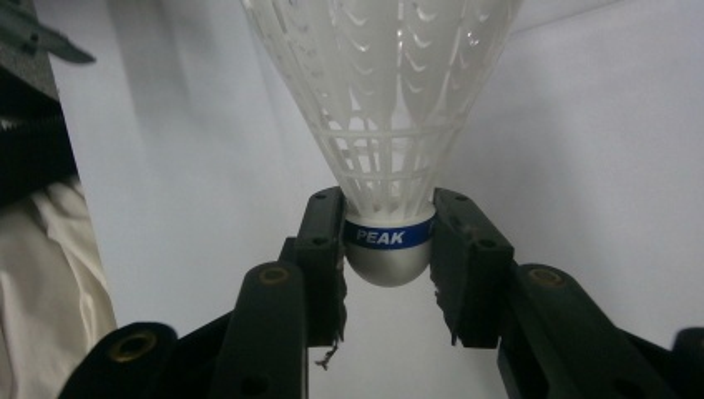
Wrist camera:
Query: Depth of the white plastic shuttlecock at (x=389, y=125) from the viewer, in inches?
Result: 2.8 inches
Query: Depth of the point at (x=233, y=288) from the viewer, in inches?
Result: 9.3 inches
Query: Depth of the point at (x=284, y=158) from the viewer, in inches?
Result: 9.3 inches
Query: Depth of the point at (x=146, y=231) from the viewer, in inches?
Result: 9.6 inches
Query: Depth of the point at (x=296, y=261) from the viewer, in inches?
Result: 3.0 inches
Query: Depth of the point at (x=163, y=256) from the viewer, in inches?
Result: 9.5 inches
